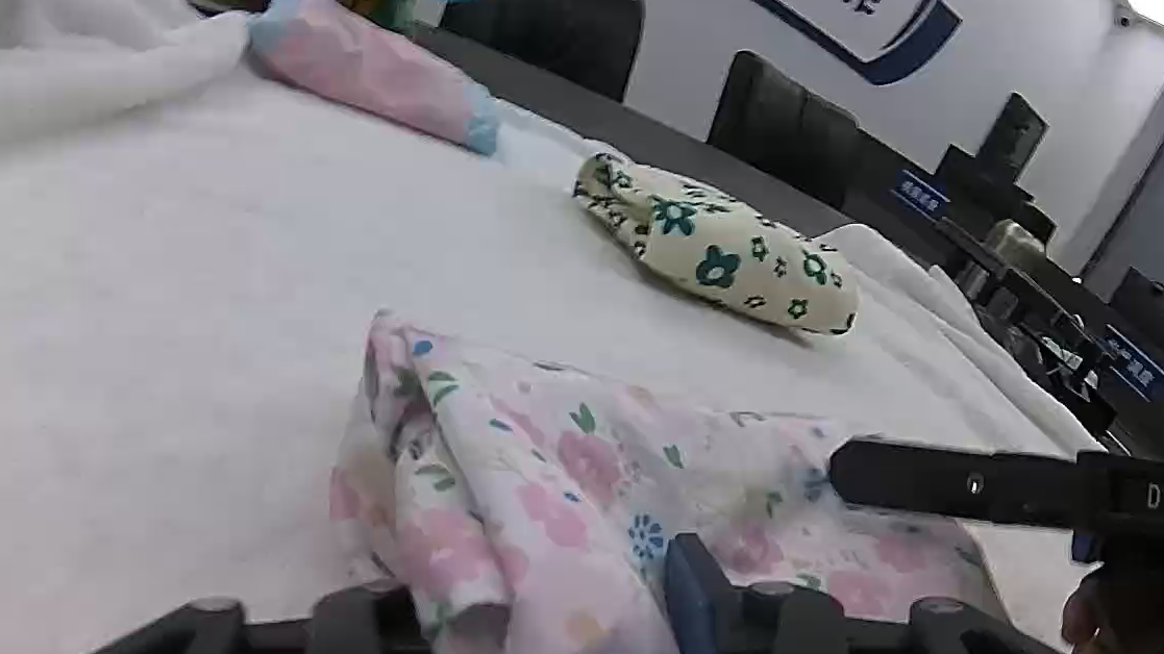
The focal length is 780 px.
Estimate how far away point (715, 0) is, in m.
2.799
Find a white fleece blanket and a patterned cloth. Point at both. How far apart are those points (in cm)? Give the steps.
White fleece blanket: at (67, 288), depth ≈ 20.3 cm
Patterned cloth: at (680, 227), depth ≈ 44.6 cm
Offset across the image ≈ 22.5 cm
Depth offset = 44.6 − 20.3 = 24.3 cm
Distance = √(offset across the image² + depth offset²) = √(22.5² + 24.3²) = 33.1 cm
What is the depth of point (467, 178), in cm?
46.8
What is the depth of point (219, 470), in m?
0.183
